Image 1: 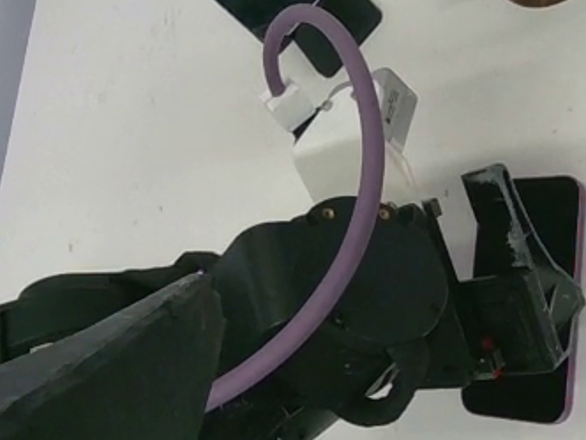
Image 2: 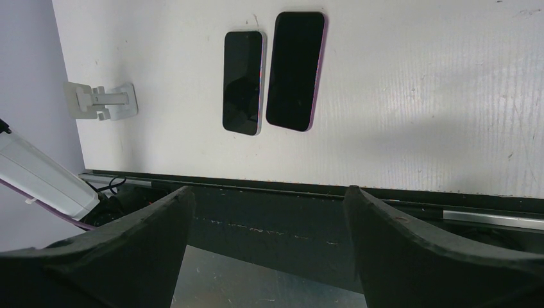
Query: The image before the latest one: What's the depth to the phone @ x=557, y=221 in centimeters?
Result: 43.9
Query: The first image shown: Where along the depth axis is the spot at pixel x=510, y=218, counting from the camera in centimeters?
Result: 34.2
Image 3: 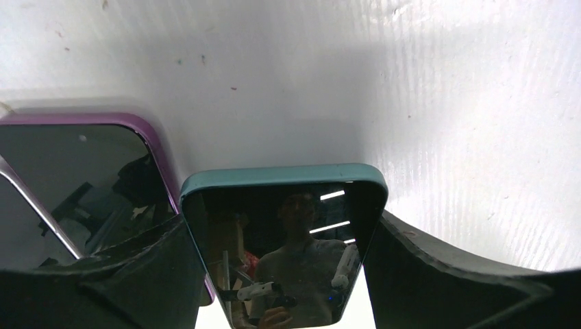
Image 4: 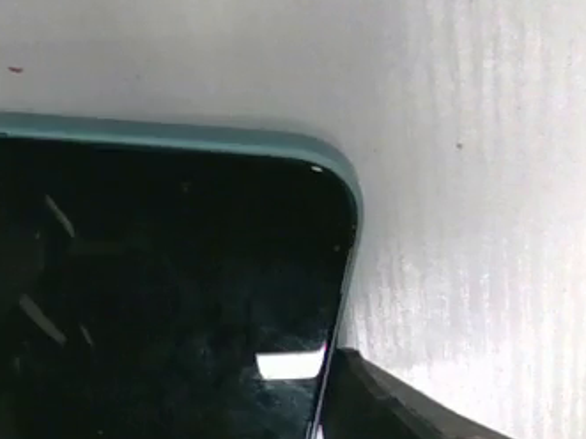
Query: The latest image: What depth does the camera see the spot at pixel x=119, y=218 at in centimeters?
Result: 12.9
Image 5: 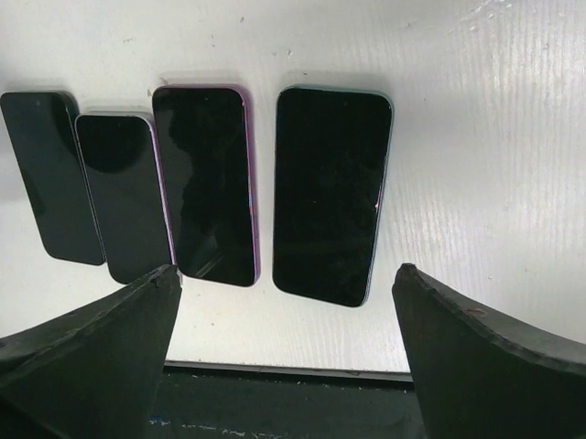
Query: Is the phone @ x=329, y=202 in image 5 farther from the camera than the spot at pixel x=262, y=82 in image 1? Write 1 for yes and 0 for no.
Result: 0
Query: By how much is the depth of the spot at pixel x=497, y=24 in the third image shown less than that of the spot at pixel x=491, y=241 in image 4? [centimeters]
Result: 4.3
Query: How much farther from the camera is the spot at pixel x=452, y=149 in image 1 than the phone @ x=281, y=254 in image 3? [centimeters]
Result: 38.5
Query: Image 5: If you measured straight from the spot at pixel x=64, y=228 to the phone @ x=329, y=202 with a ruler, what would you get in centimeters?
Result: 24.7
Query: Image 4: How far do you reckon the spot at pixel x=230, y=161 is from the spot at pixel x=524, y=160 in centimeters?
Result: 4.9
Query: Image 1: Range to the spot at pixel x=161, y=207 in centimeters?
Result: 72.6
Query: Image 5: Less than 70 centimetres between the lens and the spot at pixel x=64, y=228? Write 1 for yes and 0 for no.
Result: 1
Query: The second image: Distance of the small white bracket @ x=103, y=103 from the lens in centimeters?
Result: 52.0
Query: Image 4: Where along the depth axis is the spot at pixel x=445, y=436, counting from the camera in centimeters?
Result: 10.4
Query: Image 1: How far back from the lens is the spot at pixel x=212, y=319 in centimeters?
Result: 15.2
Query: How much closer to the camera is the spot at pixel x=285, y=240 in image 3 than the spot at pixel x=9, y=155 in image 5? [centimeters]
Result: 21.9
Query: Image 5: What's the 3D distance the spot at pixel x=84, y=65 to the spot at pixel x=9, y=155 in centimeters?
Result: 12.5
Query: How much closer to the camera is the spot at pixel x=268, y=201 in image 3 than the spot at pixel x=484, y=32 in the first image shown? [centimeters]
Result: 41.6
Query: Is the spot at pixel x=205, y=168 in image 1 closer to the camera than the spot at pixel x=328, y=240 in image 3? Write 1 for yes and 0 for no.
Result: 0
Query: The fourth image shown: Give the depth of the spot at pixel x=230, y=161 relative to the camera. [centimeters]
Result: 12.5
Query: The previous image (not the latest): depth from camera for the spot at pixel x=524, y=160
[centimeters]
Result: 13.7
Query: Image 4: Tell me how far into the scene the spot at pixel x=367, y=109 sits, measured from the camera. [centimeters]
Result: 12.9
